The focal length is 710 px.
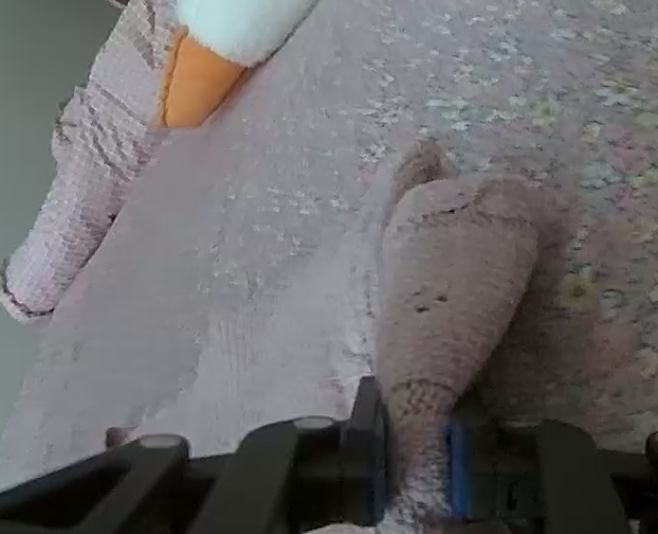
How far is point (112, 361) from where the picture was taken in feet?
1.914

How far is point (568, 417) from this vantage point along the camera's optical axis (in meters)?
0.146

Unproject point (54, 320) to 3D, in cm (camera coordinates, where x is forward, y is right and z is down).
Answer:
(110.6, -45.4, 9.1)

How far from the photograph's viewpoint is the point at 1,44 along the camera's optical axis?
9.426 ft

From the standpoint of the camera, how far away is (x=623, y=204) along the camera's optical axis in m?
0.161

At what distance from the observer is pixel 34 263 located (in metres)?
1.076

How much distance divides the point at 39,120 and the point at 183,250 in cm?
262.8

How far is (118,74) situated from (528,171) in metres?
0.848

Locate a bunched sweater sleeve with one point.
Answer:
[455, 292]

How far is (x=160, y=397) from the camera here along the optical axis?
0.420 metres

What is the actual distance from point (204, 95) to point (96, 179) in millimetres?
410

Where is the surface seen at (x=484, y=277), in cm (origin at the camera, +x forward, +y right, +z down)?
(14.2, 3.2, 0.2)

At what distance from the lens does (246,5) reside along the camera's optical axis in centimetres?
57.4

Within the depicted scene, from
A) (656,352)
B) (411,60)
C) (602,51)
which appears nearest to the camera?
(656,352)

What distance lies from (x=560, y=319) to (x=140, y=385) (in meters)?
0.371

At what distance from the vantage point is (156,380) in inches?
17.44

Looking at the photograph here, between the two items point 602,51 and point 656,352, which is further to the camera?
point 602,51

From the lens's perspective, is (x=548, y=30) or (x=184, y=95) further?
(x=184, y=95)
